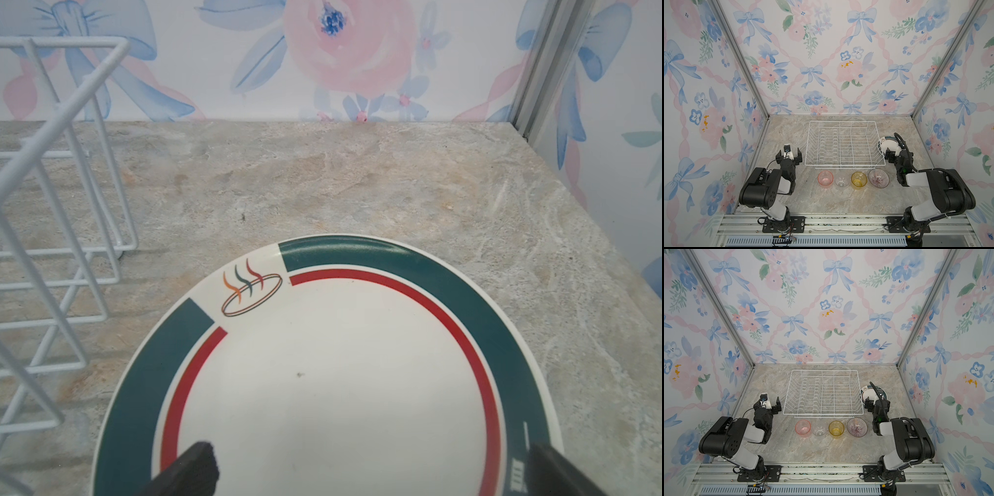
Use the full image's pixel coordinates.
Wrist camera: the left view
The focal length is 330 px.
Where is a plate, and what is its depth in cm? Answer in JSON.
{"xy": [333, 376], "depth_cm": 15.8}
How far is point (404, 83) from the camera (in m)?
0.41
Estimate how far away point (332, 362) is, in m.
0.16
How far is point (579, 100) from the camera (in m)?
0.38
